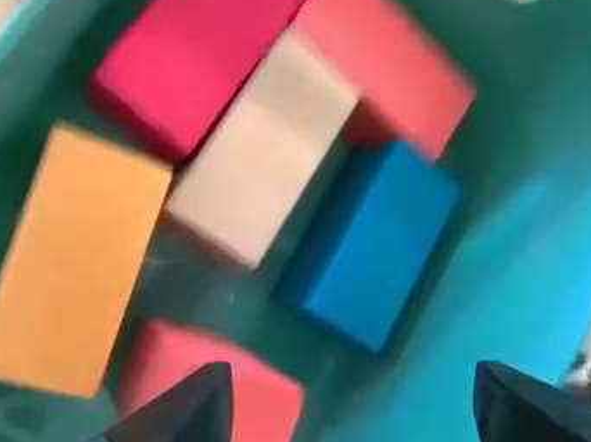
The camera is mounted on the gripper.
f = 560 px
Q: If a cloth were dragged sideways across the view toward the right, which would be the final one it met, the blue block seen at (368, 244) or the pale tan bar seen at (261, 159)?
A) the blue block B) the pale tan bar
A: A)
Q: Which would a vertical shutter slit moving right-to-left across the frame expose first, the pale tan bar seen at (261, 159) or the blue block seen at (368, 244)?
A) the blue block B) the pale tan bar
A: A)
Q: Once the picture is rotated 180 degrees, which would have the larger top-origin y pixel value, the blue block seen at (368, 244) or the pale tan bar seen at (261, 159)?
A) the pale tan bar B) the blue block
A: A)
